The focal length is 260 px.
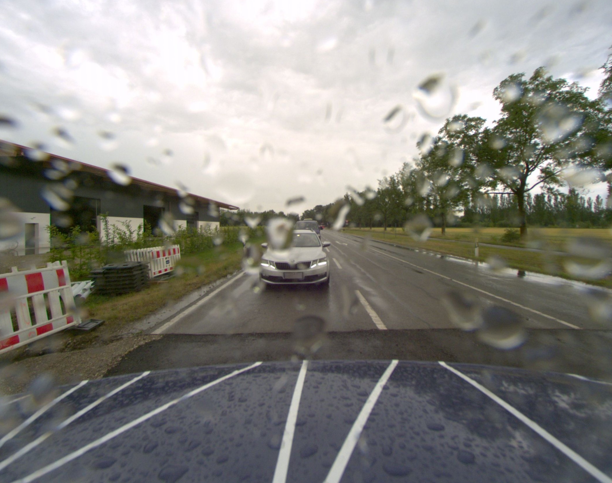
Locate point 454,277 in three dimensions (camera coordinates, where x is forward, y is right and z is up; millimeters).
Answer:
(9023, 5012, -1206)

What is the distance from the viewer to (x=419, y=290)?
7.06m

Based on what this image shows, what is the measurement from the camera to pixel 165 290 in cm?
820

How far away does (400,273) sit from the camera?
9.52 metres

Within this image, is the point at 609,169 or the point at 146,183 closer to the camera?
the point at 609,169

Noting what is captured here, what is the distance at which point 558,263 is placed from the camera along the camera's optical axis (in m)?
12.2

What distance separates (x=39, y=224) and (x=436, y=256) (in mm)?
32310

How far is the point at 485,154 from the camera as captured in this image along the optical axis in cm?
1859

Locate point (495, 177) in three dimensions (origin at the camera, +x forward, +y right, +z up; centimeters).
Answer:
(1808, 1308, 444)

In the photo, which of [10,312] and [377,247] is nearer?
[10,312]

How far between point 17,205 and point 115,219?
36.6 ft

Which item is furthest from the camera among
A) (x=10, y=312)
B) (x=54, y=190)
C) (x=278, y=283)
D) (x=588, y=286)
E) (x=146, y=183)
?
(x=146, y=183)

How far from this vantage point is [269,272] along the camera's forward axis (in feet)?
20.7

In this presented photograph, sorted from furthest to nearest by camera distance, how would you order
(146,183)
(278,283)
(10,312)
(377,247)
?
1. (146,183)
2. (377,247)
3. (278,283)
4. (10,312)

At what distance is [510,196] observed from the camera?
81.7 feet

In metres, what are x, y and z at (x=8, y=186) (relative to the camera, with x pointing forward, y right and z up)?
(20.78, -23.54, 4.38)

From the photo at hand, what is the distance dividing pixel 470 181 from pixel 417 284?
16119 millimetres

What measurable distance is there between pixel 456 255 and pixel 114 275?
664 inches

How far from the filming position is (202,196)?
4664cm

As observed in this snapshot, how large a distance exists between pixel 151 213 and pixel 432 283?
263 ft

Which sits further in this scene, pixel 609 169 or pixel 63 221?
pixel 63 221

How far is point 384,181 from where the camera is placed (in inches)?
1862

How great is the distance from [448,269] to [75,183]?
34.1m
